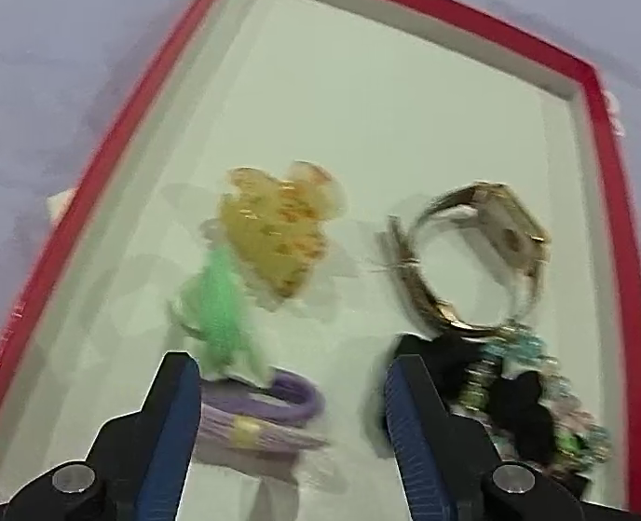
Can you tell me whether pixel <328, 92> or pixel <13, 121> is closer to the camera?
pixel <13, 121>
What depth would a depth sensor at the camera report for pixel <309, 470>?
17.0 centimetres
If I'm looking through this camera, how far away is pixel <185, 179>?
21.0 centimetres
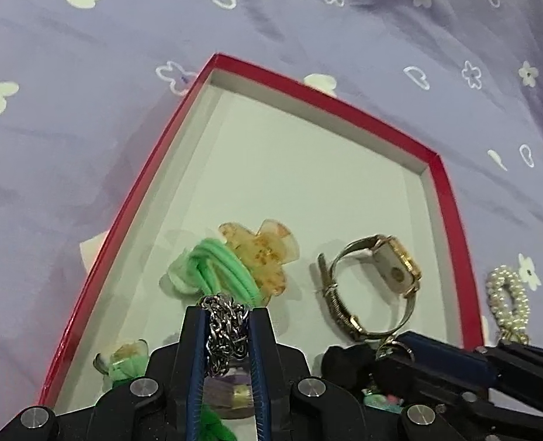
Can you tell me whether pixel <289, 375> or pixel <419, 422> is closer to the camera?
pixel <419, 422>
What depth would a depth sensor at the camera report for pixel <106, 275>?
13.8 centimetres
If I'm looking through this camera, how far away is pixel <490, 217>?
32.0 centimetres
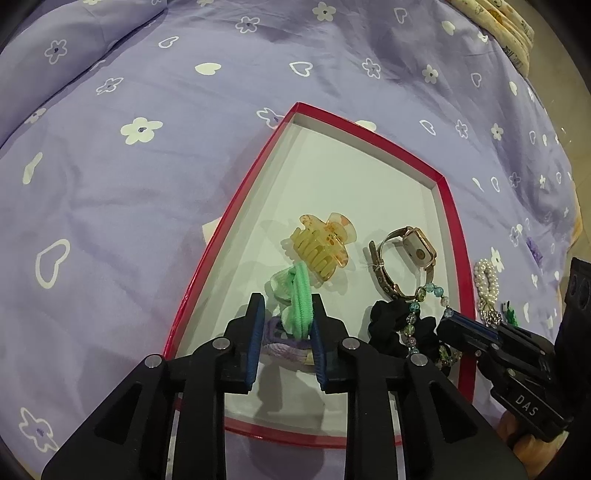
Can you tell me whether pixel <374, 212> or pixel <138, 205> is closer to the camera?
pixel <138, 205>
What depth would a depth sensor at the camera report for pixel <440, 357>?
12.0 centimetres
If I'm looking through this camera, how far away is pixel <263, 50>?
27.1 centimetres
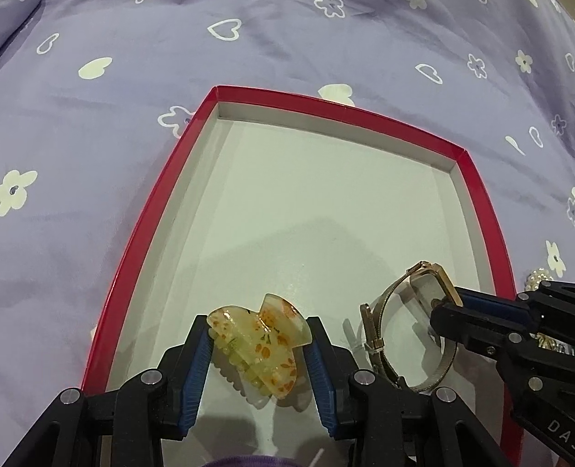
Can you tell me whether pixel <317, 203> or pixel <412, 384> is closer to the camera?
pixel <412, 384>
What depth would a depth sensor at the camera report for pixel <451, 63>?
29.8 centimetres
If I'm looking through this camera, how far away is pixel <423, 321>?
14.1 centimetres
